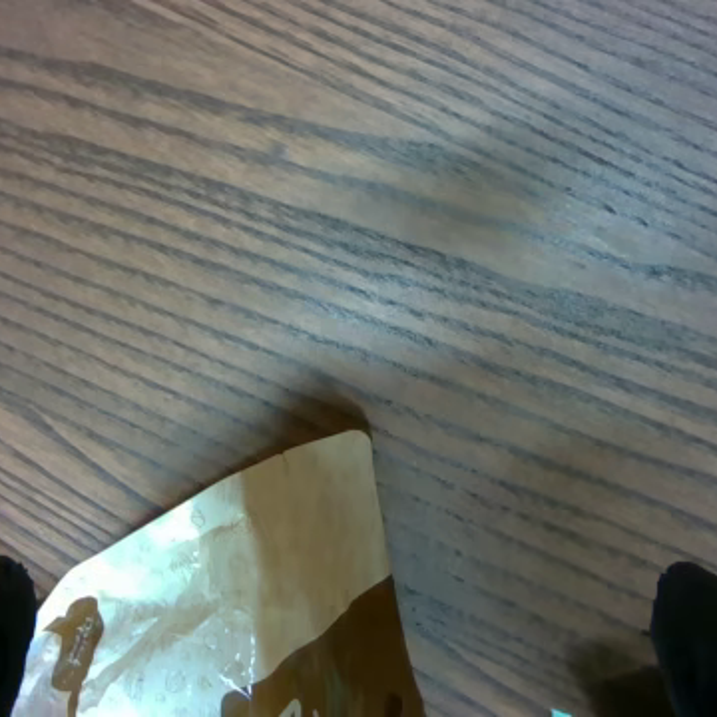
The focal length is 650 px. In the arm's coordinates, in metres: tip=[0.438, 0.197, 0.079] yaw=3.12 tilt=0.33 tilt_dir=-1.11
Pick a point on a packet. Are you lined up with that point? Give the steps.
Packet: at (243, 614)
Going straight down, the gripper lands at: (396, 443)
Error right in the image ≈ -0.028 m
Error up in the image ≈ -0.027 m
Image right, in the arm's axes = (cos(yaw), sin(yaw)) = (cos(3.12), sin(3.12)) = (-1.000, 0.022)
Image up, in the arm's axes = (-sin(yaw), cos(yaw)) = (-0.022, -1.000)
Move = error right · image right + error up · image up = -0.028 · (-1.000, 0.022) + (-0.027) · (-0.022, -1.000) = (0.029, 0.026) m
Target = tip + move = (0.438, 0.197) + (0.029, 0.026) = (0.467, 0.223) m
Distance to move = √(0.029² + 0.026²) = 0.039 m
Lined up (within 0.02 m)? 0.039 ≥ 0.02, so no
